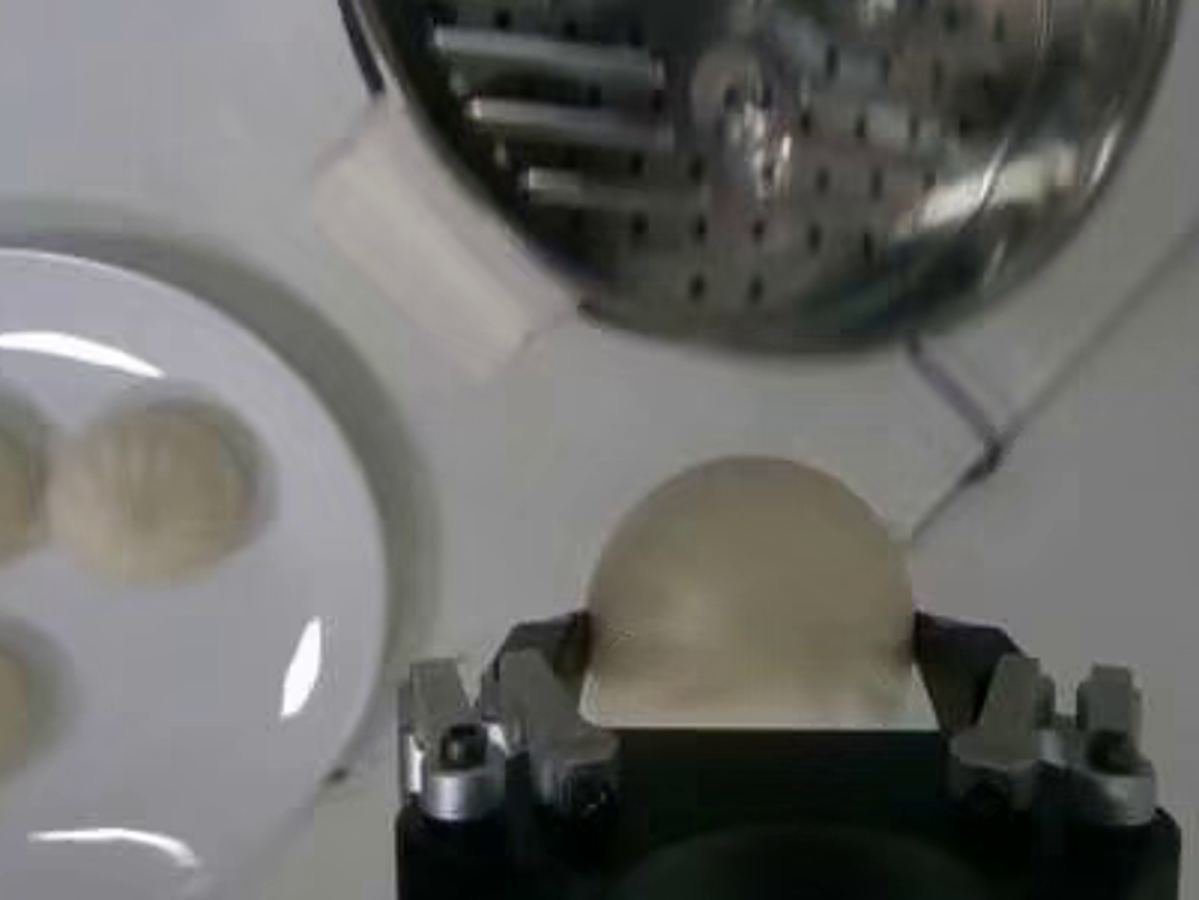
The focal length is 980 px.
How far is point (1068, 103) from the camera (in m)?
0.377
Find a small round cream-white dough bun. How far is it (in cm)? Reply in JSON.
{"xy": [148, 500], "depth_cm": 46.5}
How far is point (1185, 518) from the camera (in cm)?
65.4
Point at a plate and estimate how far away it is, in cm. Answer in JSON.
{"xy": [213, 671], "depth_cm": 48.7}
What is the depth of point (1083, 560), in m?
0.631
